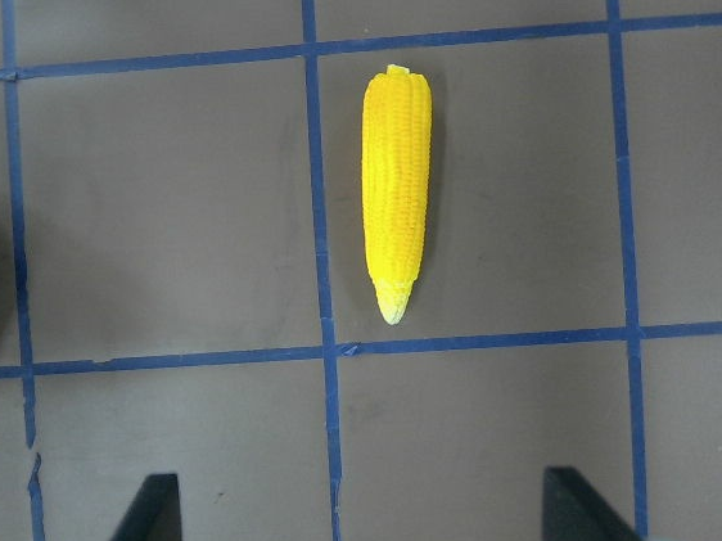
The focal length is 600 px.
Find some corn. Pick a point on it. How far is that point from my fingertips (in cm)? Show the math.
Where the fingertips would meet: pixel (358, 484), depth ≈ 16.0 cm
Corn: pixel (397, 94), depth ≈ 41.8 cm
Ahead = object depth - fingertip depth = 41.8 - 16.0 = 25.8 cm
Right of the fingertips ≈ 4.7 cm
Down from the fingertips ≈ -18.0 cm
Total distance = sqrt(ahead^2 + right^2 + down^2) = sqrt(25.8^2 + 4.7^2 + (-18.0)^2) = 31.8 cm
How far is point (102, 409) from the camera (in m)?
0.48
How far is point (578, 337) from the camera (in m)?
0.46
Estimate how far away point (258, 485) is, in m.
0.47
